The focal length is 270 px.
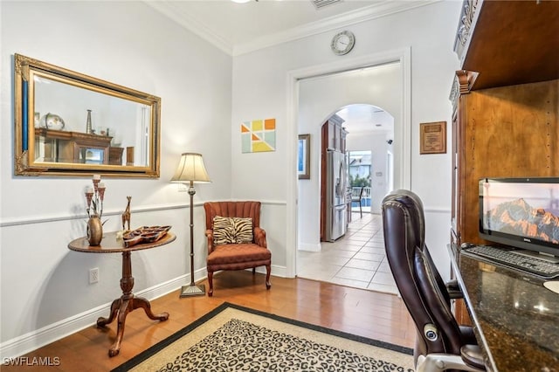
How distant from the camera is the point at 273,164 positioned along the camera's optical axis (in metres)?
3.52

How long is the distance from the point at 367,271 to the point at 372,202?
718 centimetres

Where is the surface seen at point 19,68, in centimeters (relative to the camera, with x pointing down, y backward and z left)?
(-79, -182, 176)

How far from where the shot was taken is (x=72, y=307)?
2.12m

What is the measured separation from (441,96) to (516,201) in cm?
147

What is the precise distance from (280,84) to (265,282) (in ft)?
8.16

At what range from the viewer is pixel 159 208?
2803 millimetres

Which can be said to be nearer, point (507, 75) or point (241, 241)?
point (507, 75)

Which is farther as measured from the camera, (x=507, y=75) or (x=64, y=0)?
(x=64, y=0)

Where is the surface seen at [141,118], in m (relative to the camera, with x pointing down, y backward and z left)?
(-0.66, -2.63, 1.35)

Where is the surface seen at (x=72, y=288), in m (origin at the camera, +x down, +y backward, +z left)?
(0.81, -2.12, 1.62)

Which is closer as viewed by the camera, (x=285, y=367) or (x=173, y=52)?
(x=285, y=367)

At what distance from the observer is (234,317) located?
7.71ft

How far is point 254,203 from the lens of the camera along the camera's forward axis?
3490 mm

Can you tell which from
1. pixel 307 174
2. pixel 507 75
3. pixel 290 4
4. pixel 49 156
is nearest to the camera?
pixel 507 75

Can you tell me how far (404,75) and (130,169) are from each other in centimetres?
288

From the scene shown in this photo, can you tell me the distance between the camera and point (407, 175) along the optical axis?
2.78 m

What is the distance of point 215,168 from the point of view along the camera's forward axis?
356 centimetres

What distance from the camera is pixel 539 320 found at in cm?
79

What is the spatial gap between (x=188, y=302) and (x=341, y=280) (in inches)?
69.9

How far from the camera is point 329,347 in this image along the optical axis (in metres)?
1.92

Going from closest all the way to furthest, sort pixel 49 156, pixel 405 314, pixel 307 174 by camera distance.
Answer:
pixel 49 156, pixel 405 314, pixel 307 174

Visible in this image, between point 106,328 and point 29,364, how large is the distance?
494 millimetres
